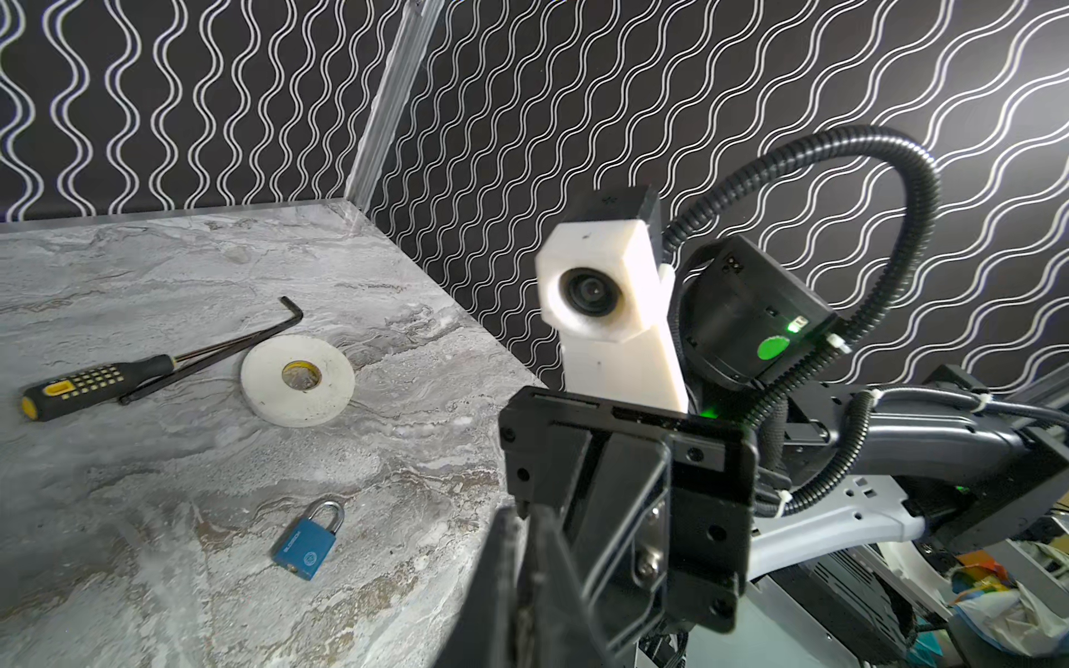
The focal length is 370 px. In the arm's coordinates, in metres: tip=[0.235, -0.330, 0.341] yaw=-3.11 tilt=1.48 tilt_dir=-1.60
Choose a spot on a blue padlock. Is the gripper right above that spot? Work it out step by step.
Blue padlock: pixel (307, 540)
Spot straight below the gripper: below the image
Gap right in the image ≈ -0.035 m
Gap up in the image ≈ 0.129 m
Image right, in the arm's axes = (cos(yaw), sin(yaw)) = (cos(-3.11), sin(-3.11)) = (-1.000, -0.032)
Image up, in the arm's axes = (-sin(yaw), cos(yaw)) = (0.032, -1.000)
Move = gap right * image right + gap up * image up = -0.035 * (-1.000, -0.032) + 0.129 * (0.032, -1.000) = (0.039, -0.128) m
Target = tip + move = (0.235, -0.330) + (0.039, -0.128) = (0.274, -0.458) m
Length of the move = sqrt(0.039^2 + (-0.128)^2) = 0.134 m
Lined up (within 0.02 m)? 0.134 >= 0.02, so no
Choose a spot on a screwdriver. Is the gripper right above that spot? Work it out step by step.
Screwdriver: pixel (92, 384)
Spot straight below the gripper: below the image
Gap right in the image ≈ -0.243 m
Gap up in the image ≈ 0.188 m
Image right, in the arm's axes = (cos(yaw), sin(yaw)) = (cos(-3.11), sin(-3.11)) = (-1.000, -0.032)
Image up, in the arm's axes = (-sin(yaw), cos(yaw)) = (0.032, -1.000)
Move = gap right * image right + gap up * image up = -0.243 * (-1.000, -0.032) + 0.188 * (0.032, -1.000) = (0.249, -0.180) m
Target = tip + move = (0.235, -0.330) + (0.249, -0.180) = (0.484, -0.510) m
Length of the move = sqrt(0.249^2 + (-0.180)^2) = 0.307 m
Lined up (within 0.02 m)? 0.307 >= 0.02, so no
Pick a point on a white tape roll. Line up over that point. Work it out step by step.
White tape roll: pixel (298, 379)
Spot straight below the gripper: below the image
Gap right in the image ≈ -0.116 m
Gap up in the image ≈ 0.288 m
Image right, in the arm's axes = (cos(yaw), sin(yaw)) = (cos(-3.11), sin(-3.11)) = (-1.000, -0.032)
Image up, in the arm's axes = (-sin(yaw), cos(yaw)) = (0.032, -1.000)
Move = gap right * image right + gap up * image up = -0.116 * (-1.000, -0.032) + 0.288 * (0.032, -1.000) = (0.125, -0.284) m
Target = tip + move = (0.235, -0.330) + (0.125, -0.284) = (0.360, -0.614) m
Length of the move = sqrt(0.125^2 + (-0.284)^2) = 0.310 m
Already lined up (within 0.02 m)? 0.310 >= 0.02, so no
